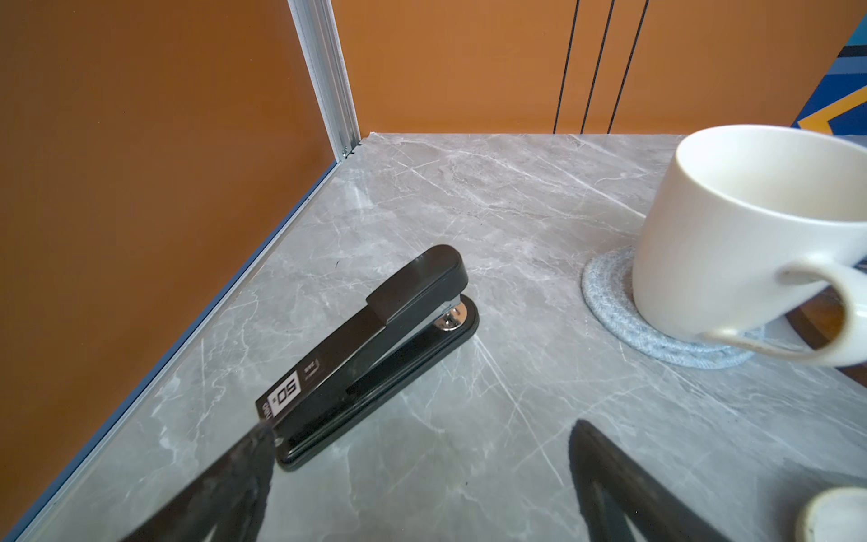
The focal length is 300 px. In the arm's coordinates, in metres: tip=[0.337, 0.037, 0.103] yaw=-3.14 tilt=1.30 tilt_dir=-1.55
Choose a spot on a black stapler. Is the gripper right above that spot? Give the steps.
Black stapler: pixel (375, 347)
Spot straight below the gripper: (434, 513)
Offset right in the picture ~ -0.029 m
Offset up in the picture ~ 0.066 m
Picture right, in the arm's axes = (cos(yaw), sin(yaw)) = (cos(-3.14), sin(-3.14)) = (-1.000, -0.002)
Picture up, in the arm's axes = (-sin(yaw), cos(yaw)) = (0.002, -1.000)
Move = offset right * picture right + offset up * picture up = -0.029 * (-1.000, -0.002) + 0.066 * (0.002, -1.000) = (0.029, -0.066) m
New position = tip + move = (0.337, 0.037) + (0.029, -0.066) = (0.366, -0.029) m
Distance to move = sqrt(0.029**2 + (-0.066)**2) = 0.072 m
Lined up (within 0.02 m)? 0.072 >= 0.02, so no
